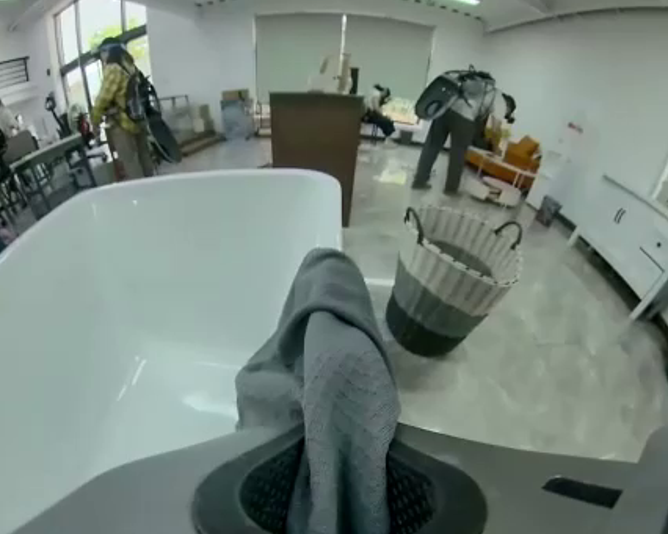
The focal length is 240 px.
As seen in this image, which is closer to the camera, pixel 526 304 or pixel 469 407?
pixel 469 407

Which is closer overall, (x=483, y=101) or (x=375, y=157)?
(x=483, y=101)

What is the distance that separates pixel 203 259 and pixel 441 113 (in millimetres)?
2164

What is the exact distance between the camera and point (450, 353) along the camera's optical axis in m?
0.815

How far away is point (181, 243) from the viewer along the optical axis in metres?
0.525

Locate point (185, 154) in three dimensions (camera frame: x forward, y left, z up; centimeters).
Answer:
(323.8, 227.1, 182.0)

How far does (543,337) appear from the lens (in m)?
0.886

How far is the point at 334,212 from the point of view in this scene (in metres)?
0.343

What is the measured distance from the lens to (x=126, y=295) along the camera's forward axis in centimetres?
52.9

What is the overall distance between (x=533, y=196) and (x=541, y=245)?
4.212 ft

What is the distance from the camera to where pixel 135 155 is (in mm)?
1602

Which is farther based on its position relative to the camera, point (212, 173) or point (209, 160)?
point (209, 160)

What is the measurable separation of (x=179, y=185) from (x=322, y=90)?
3.315ft

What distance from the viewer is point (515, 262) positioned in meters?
0.631

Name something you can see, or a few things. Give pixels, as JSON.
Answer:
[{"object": "cloth", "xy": [342, 370]}]

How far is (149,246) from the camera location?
52.1 cm

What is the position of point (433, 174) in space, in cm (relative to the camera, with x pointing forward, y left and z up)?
(287.4, -125.8, 120.2)

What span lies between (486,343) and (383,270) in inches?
23.36
